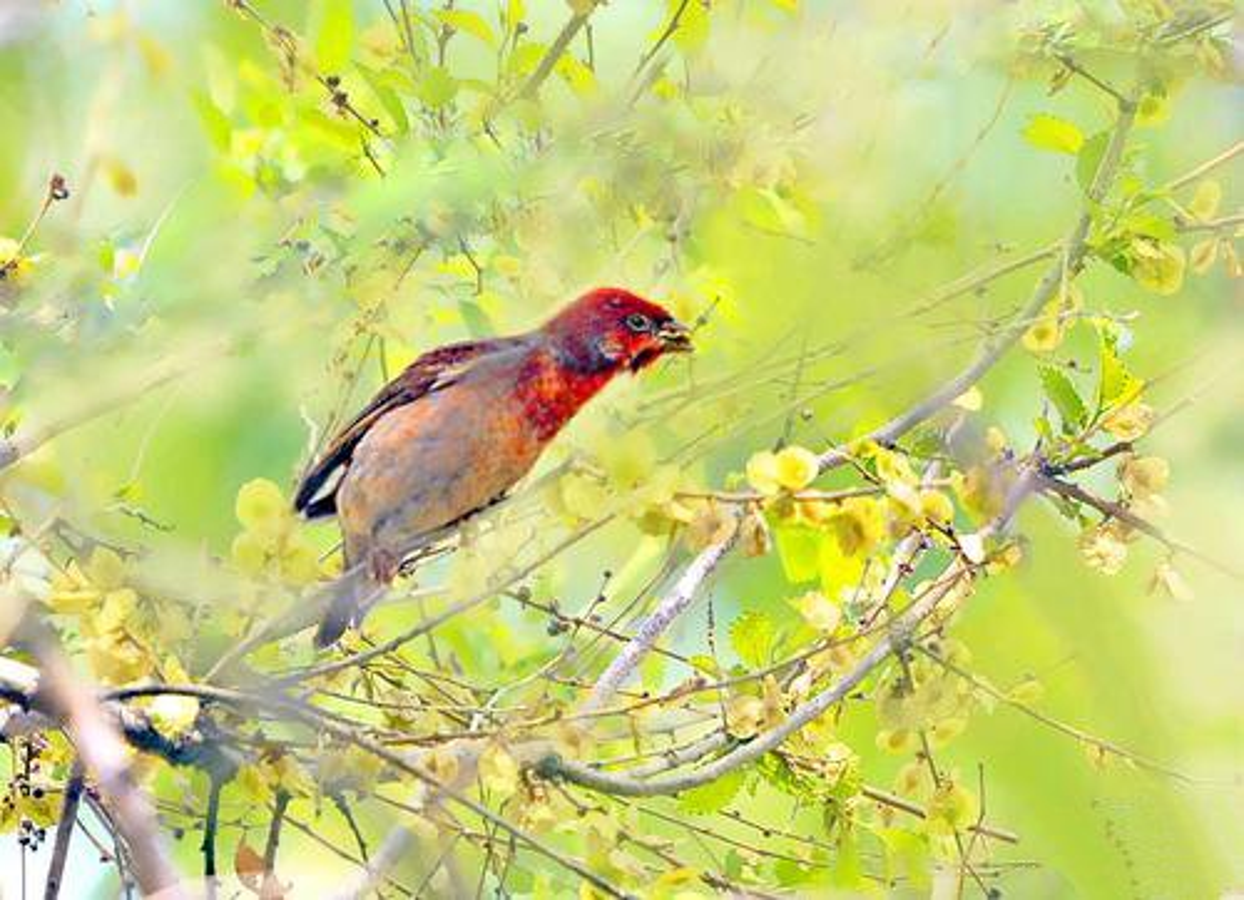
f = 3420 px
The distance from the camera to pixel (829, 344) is 38.3 inches.
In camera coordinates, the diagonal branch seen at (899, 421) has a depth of 40.2 inches.
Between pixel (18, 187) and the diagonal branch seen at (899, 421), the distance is 10.9 inches.
